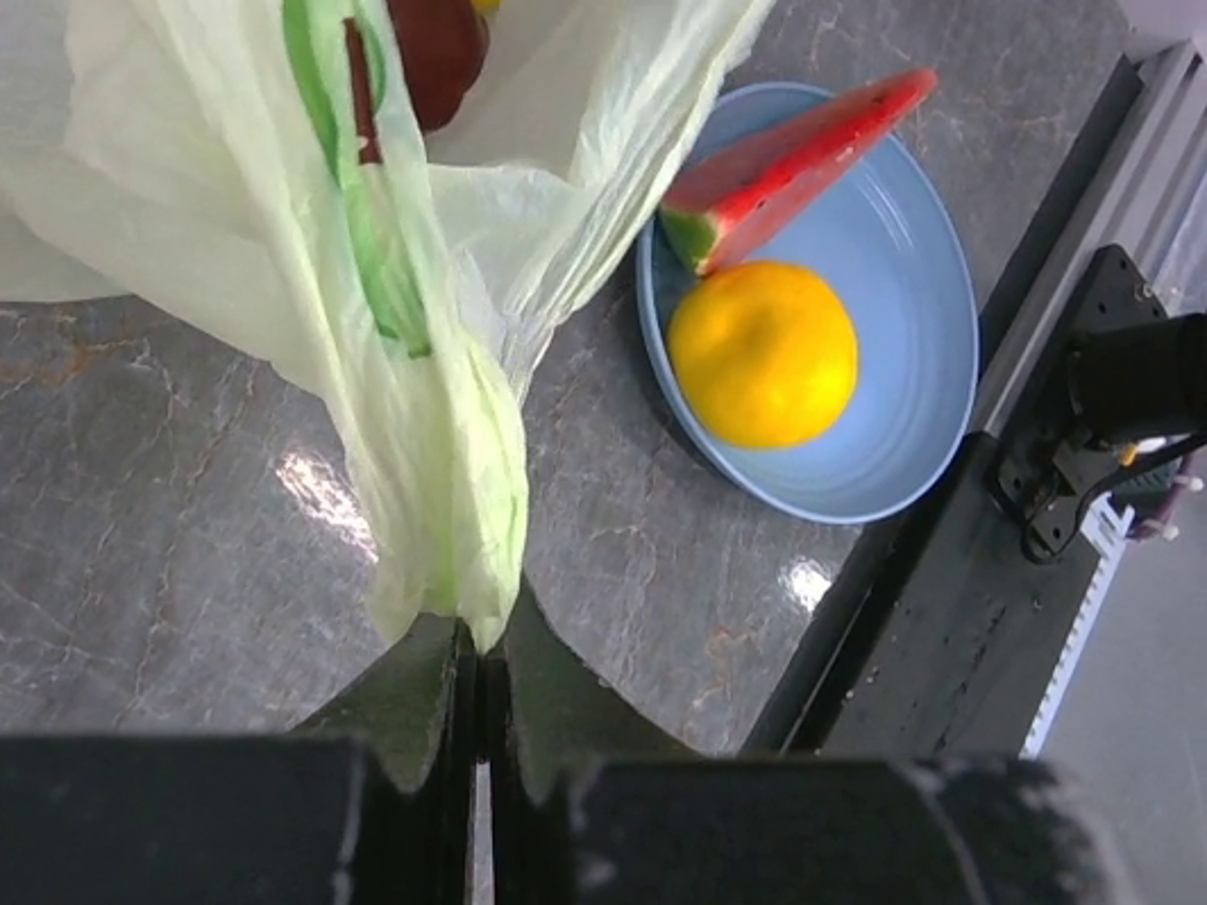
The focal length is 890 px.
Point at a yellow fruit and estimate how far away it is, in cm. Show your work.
Position in the image: (761, 339)
Opposite edges: (670, 356), (856, 356)
Apparent size = 856 − 670 = 186 px
Actual size ≈ 6.9 cm
Distance = focal length × actual size ÷ apparent size = 890 × 6.9 ÷ 186 = 33.0 cm
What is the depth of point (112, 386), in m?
0.285
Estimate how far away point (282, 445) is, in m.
0.307
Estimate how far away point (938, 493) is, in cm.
46.4
